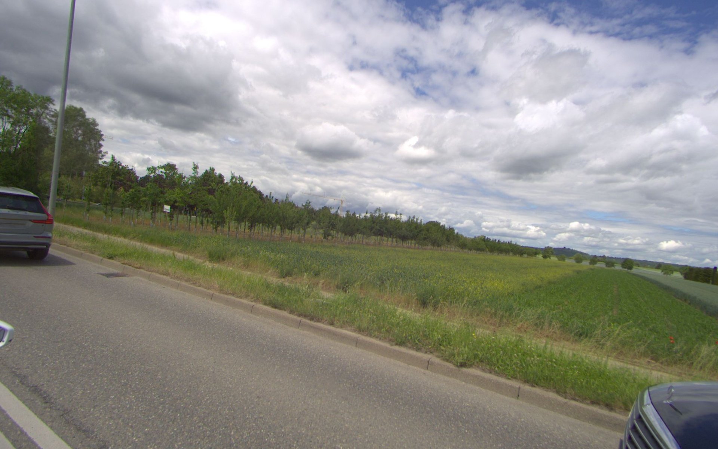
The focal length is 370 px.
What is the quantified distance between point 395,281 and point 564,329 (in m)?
5.75

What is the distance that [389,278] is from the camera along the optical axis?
49.3 feet

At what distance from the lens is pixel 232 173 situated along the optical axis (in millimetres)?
36489

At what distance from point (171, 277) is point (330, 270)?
8.83 metres

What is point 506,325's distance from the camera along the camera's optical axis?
11.0 meters

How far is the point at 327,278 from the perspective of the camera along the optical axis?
14.7 meters

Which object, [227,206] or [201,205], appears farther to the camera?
[201,205]

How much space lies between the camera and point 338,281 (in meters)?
14.0

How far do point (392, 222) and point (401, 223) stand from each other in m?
8.09

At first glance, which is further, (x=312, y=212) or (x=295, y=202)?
(x=312, y=212)

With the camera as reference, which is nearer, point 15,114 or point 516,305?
point 516,305

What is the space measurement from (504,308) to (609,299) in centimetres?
1428

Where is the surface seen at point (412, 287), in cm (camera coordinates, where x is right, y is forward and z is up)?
(189, 1342, -187)

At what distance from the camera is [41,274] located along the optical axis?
22.5ft

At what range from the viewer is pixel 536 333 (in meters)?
10.6

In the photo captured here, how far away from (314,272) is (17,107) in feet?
165

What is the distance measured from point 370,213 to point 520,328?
52.3 metres

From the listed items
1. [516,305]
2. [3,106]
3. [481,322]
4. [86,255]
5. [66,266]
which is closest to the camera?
[66,266]

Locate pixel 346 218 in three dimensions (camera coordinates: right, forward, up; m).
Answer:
(-1.86, 48.27, 2.07)

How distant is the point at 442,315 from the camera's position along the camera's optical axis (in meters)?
11.9

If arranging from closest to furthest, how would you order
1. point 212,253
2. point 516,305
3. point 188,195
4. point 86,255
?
point 86,255
point 516,305
point 212,253
point 188,195

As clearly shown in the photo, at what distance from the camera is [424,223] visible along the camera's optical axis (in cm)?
7932

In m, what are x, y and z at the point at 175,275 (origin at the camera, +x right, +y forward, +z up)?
(-3.73, 7.43, -0.78)
